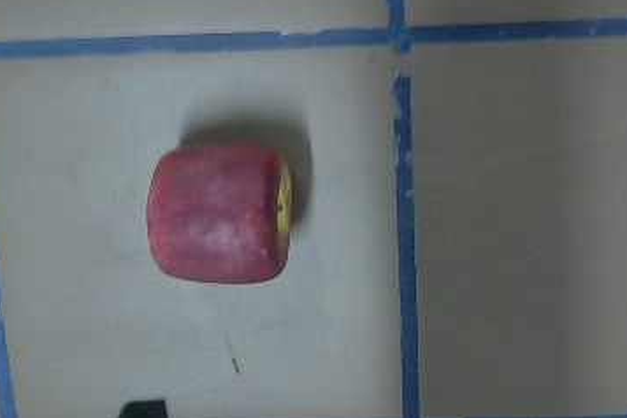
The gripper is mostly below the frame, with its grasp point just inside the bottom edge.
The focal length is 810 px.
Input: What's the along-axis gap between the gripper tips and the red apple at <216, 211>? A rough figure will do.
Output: About 9 in, forward only.
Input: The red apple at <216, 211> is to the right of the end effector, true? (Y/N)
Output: N
